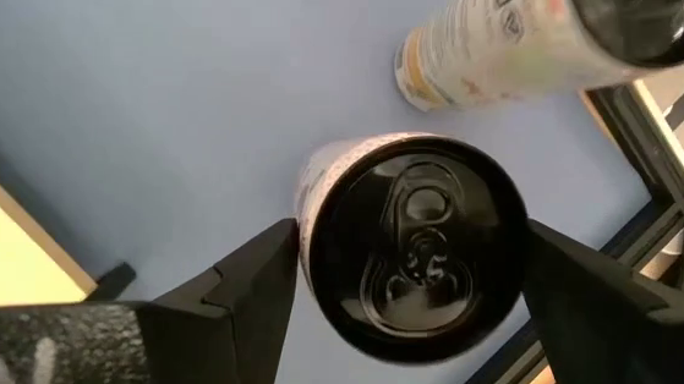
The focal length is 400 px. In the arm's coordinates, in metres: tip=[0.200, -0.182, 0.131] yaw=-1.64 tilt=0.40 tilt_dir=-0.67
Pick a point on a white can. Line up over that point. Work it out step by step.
White can: pixel (508, 44)
Going straight down, the gripper lands at: (413, 239)
Gap right in the image ≈ 0.036 m
Gap up in the image ≈ 0.059 m
Image right, in the arm's axes = (cos(yaw), sin(yaw)) = (cos(-1.64), sin(-1.64)) = (-0.069, -0.998)
Image up, in the arm's axes = (-sin(yaw), cos(yaw)) = (0.998, -0.069)
Move = gap right × image right + gap up × image up = 0.036 × (-0.069, -0.998) + 0.059 × (0.998, -0.069) = (0.056, -0.040) m
Target = tip + move = (0.200, -0.182) + (0.056, -0.040) = (0.256, -0.222) m
Length of the move = √(0.056² + (-0.040)²) = 0.069 m
Lined up already (within 0.02 m)? 0.069 ≥ 0.02, so no
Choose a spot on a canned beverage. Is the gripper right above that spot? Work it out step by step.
Canned beverage: pixel (570, 17)
Going straight down, the gripper lands at: (413, 239)
Gap right in the image ≈ 0.037 m
Gap up in the image ≈ 0.059 m
Image right, in the arm's axes = (cos(yaw), sin(yaw)) = (cos(-1.64), sin(-1.64)) = (-0.069, -0.998)
Image up, in the arm's axes = (-sin(yaw), cos(yaw)) = (0.998, -0.069)
Move = gap right × image right + gap up × image up = 0.037 × (-0.069, -0.998) + 0.059 × (0.998, -0.069) = (0.056, -0.041) m
Target = tip + move = (0.200, -0.182) + (0.056, -0.041) = (0.256, -0.223) m
Length of the move = √(0.056² + (-0.041)²) = 0.069 m
Lined up (within 0.02 m)? 0.069 ≥ 0.02, so no
